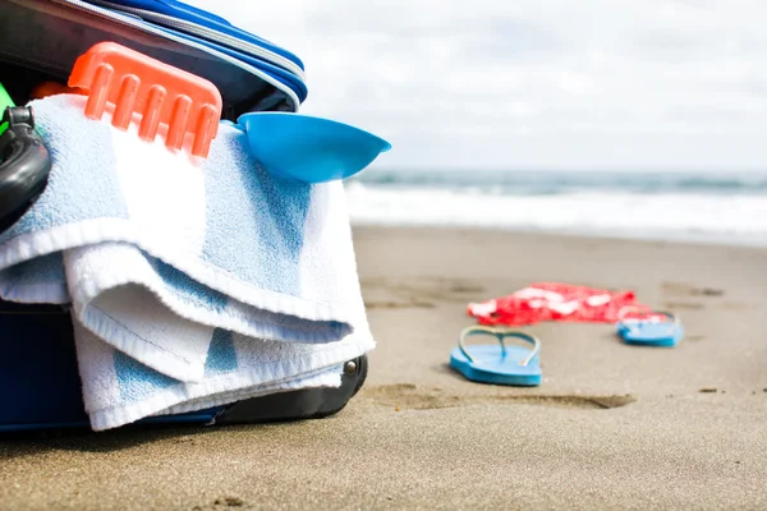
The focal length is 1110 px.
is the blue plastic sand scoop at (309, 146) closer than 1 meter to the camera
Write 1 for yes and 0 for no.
1
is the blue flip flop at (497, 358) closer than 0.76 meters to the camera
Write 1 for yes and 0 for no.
0
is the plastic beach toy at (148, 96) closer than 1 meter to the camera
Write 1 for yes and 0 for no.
1
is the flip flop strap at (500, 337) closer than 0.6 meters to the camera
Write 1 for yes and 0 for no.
0
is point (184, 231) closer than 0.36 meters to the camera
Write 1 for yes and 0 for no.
0
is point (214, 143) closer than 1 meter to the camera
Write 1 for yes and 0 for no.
1
